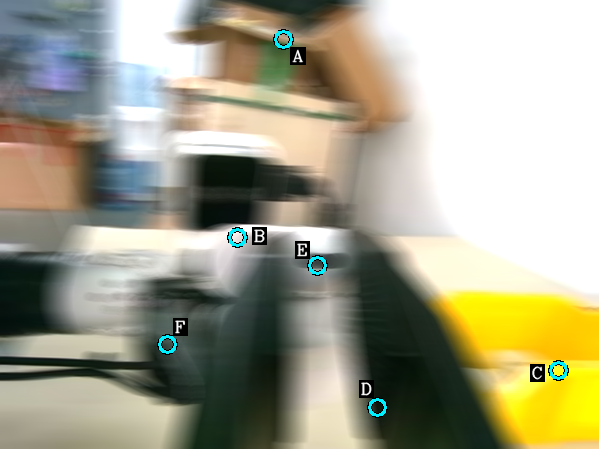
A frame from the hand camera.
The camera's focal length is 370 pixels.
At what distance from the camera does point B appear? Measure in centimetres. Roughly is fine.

15

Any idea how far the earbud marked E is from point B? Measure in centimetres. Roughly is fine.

6

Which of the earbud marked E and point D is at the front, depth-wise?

point D

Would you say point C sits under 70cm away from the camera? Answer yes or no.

yes

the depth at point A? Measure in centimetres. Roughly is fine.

100

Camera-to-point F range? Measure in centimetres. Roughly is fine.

13

